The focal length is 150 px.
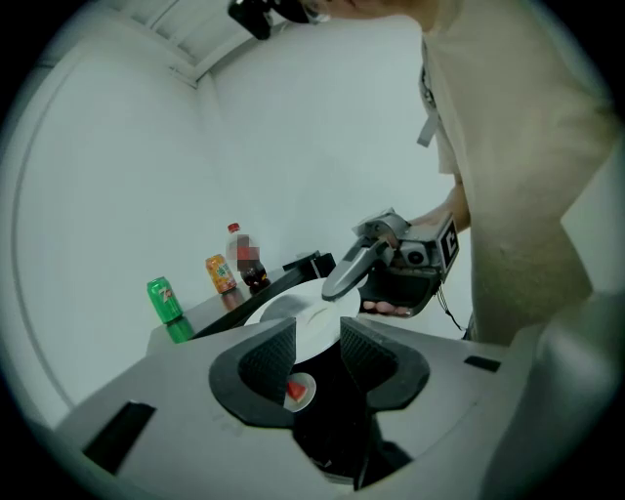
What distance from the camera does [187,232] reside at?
19.82 inches

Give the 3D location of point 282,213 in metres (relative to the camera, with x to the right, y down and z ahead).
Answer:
(-0.168, -0.186, 0.751)

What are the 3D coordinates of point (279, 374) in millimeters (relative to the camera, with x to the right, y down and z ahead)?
(-21, 75, 71)

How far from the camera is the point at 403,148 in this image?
1.930 ft

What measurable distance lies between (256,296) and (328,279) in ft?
0.453

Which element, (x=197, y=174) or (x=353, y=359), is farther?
(x=197, y=174)

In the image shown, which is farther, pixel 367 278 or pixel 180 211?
pixel 180 211

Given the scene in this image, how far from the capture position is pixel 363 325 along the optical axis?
81mm

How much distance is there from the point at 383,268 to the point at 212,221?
2.524 ft

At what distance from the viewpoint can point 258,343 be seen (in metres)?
0.060

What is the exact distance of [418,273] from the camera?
0.542ft

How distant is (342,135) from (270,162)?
1.338 feet

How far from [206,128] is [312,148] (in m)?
0.836

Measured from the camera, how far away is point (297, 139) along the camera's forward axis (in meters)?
0.677

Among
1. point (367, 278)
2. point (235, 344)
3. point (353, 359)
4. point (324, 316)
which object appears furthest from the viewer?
point (367, 278)

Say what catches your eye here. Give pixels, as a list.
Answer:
- plate (304, 321)

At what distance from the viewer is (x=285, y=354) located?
0.078 m

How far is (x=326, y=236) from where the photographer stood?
73.0cm
